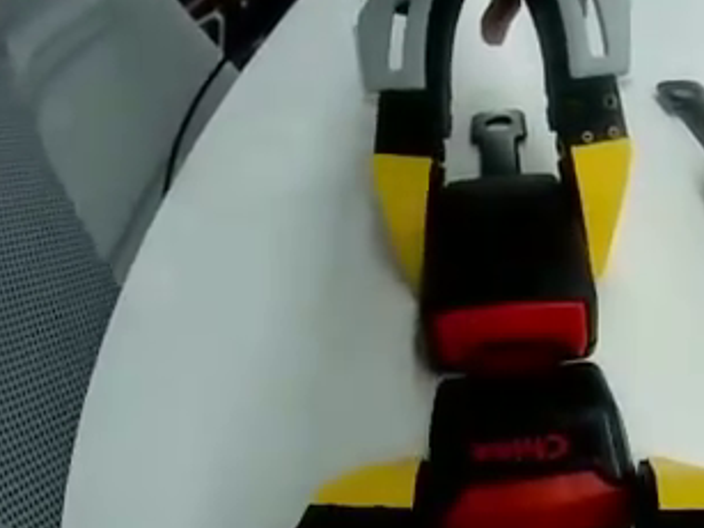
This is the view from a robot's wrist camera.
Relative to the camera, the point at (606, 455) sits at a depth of 9.3 cm.
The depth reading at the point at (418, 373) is 15.8 cm.
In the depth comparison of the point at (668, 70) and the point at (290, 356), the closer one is the point at (290, 356).
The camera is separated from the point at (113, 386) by 20.5 cm.
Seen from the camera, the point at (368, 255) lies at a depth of 20.5 cm.
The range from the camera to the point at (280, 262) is 22.1 cm.
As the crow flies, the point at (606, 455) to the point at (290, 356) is 11.9 cm.
